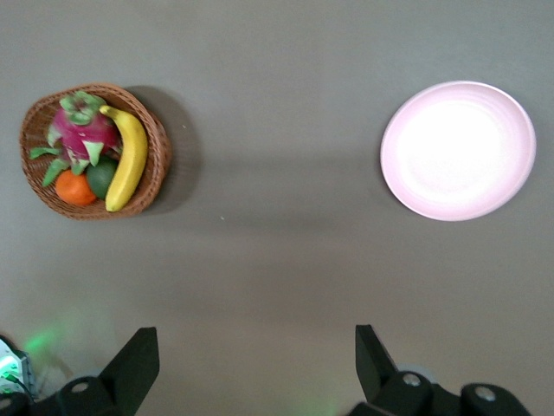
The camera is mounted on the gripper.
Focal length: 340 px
Need to know the nearer one: the surface at [326, 239] or the surface at [483, 225]. the surface at [483, 225]
Find the distance between the surface at [145, 320] and the camera. (Unit: mm) 776mm
Which object has the greater depth, the surface at [296, 51] or the surface at [265, 262]? the surface at [265, 262]
Say whether the pink plate at [458, 150] is located less than 220mm from the camera that shot this. no
Report the depth value at the surface at [166, 335]. (Unit: mm) 768mm
